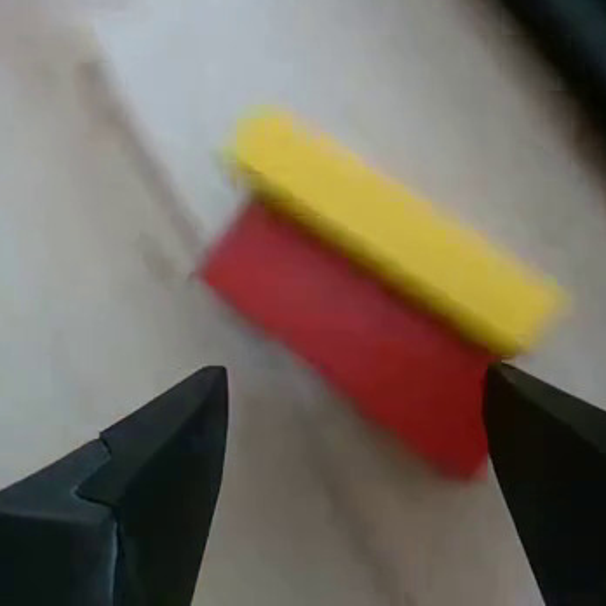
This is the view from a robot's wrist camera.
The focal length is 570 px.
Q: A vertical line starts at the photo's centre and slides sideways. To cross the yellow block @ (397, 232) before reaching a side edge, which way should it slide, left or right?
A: Right.
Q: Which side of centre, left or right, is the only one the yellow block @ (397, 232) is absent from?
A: Left.
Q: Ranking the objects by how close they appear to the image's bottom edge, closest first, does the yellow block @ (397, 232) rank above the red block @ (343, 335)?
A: No.
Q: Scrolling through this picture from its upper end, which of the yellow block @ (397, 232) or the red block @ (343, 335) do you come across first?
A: The yellow block.
